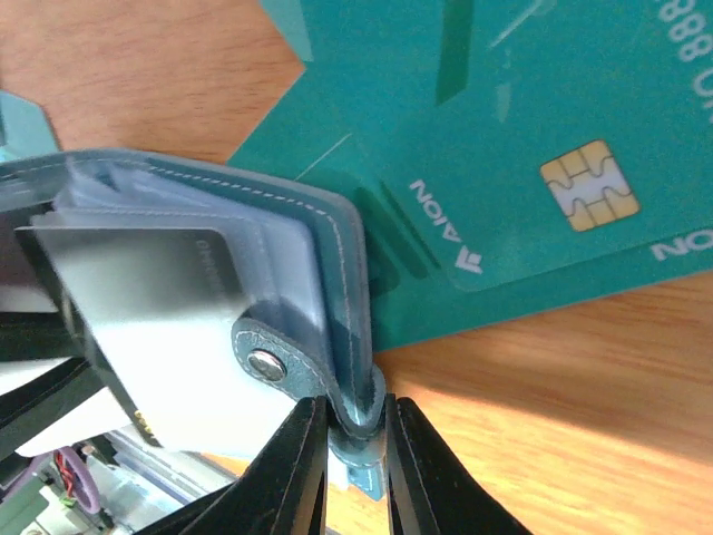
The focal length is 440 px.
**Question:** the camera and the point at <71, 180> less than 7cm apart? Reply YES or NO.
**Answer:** NO

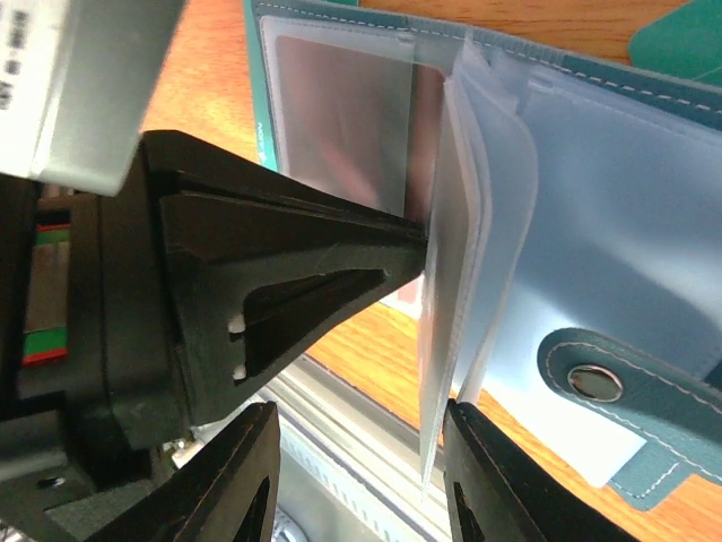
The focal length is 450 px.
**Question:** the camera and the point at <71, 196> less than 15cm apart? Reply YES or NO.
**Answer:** YES

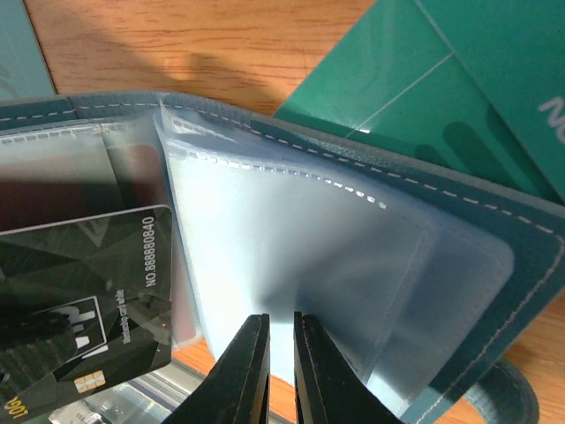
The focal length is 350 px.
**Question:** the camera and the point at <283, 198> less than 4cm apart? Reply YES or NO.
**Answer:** NO

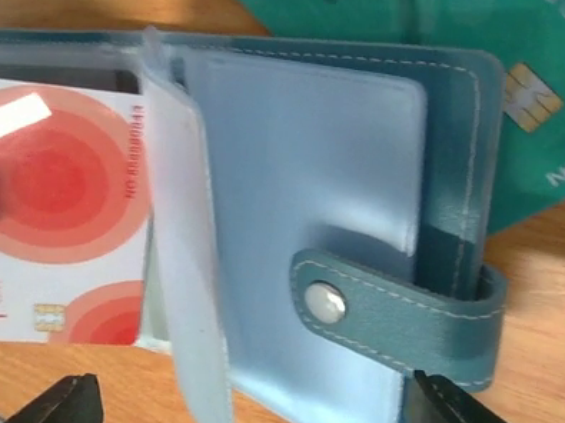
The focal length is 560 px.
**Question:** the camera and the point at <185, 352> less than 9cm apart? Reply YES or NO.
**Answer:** NO

